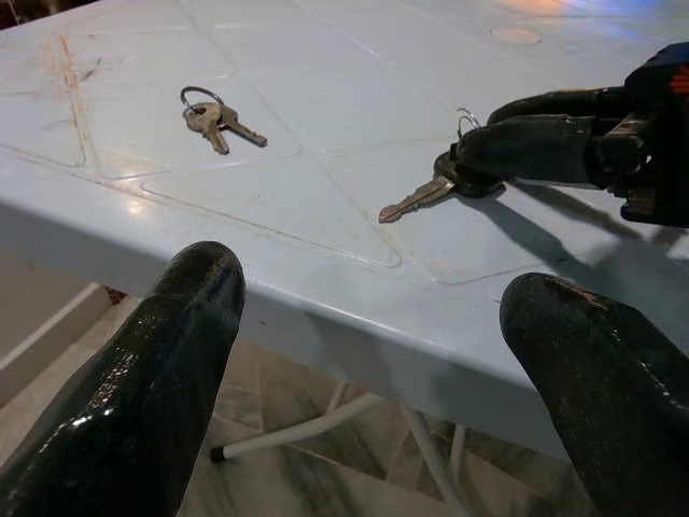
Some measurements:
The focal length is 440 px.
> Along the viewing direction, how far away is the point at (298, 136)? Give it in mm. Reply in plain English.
Depth: 258 millimetres.
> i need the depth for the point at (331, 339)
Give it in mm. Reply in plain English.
171 millimetres from the camera.
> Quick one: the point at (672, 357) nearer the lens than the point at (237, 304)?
Yes
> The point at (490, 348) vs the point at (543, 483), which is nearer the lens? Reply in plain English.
That would be the point at (490, 348).
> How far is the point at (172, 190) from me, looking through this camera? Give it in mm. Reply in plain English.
Around 219 millimetres.
